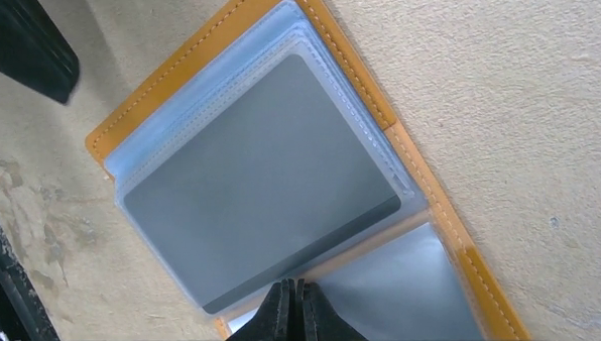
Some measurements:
[INFO] the spot at pixel (166, 105) compared to the spot at pixel (430, 76), nearer: The spot at pixel (430, 76).
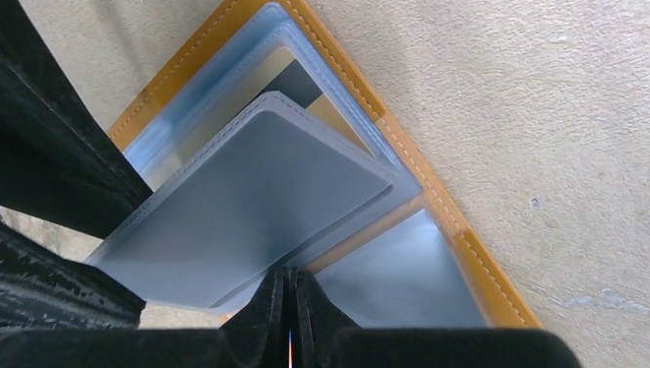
[INFO] the spot at pixel (283, 290) compared to the spot at pixel (243, 140), nearer: The spot at pixel (243, 140).
